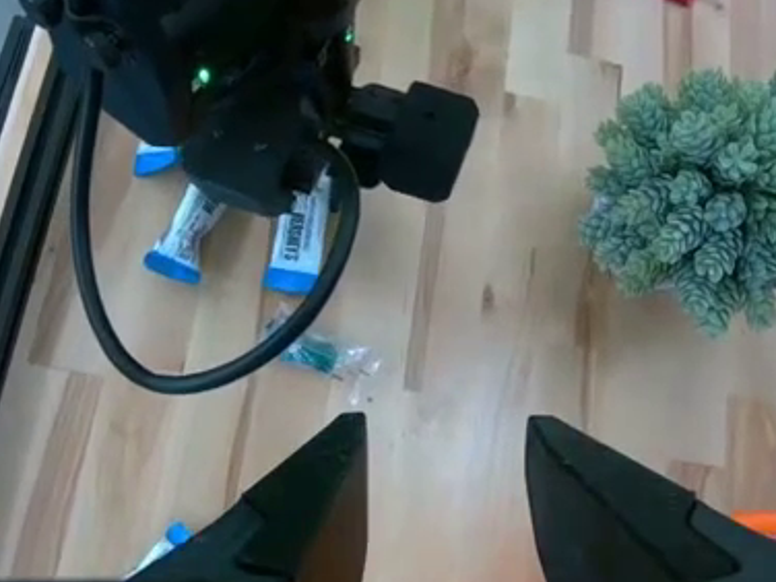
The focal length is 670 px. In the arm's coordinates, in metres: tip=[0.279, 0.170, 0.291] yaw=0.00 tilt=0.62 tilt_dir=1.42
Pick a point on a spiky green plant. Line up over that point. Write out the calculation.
Spiky green plant: pixel (721, 188)
Where the gripper would land: (355, 489)
Gap right in the image: about 0.184 m
Gap up in the image: about 0.151 m
Image right, in the arm's axes = (cos(yaw), sin(yaw)) = (cos(0.00), sin(0.00)) = (1.000, 0.000)
Image up, in the arm's axes = (-sin(yaw), cos(yaw)) = (0.000, 1.000)
Move = gap right * image right + gap up * image up = 0.184 * (1.000, 0.000) + 0.151 * (0.000, 1.000) = (0.184, 0.151) m
Goal = tip + move = (0.279, 0.170) + (0.184, 0.151) = (0.463, 0.321) m
Distance to move = sqrt(0.184^2 + 0.151^2) = 0.238 m
Lined up already (within 0.02 m)? 0.238 >= 0.02, so no
